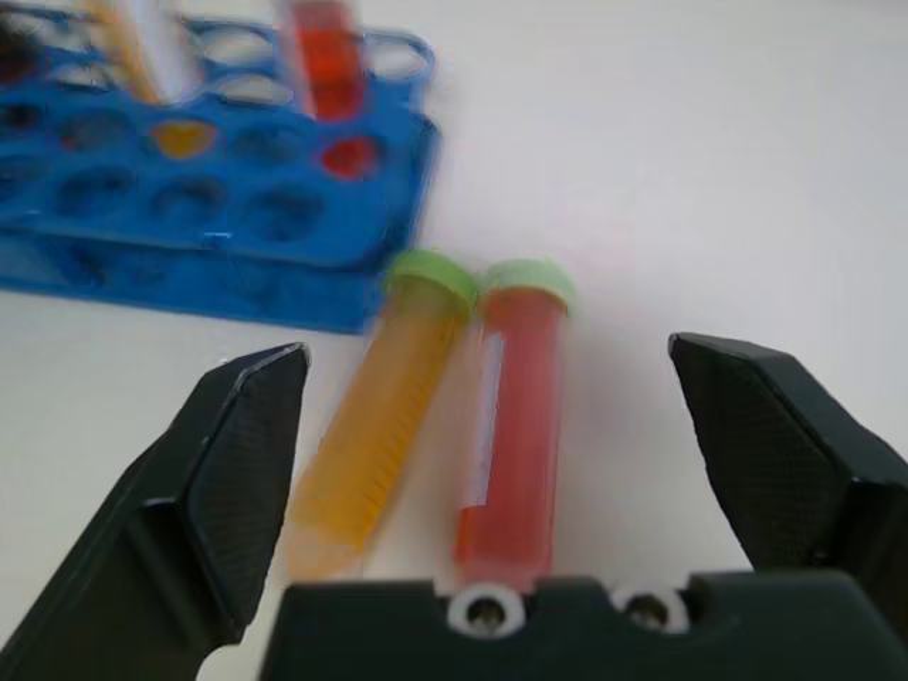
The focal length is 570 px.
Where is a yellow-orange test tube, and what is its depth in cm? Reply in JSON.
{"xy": [345, 488], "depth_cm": 16.1}
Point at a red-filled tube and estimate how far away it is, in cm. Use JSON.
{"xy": [508, 504], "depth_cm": 15.6}
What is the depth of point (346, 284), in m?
0.197
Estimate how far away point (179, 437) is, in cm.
6.7
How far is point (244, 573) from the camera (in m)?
0.072
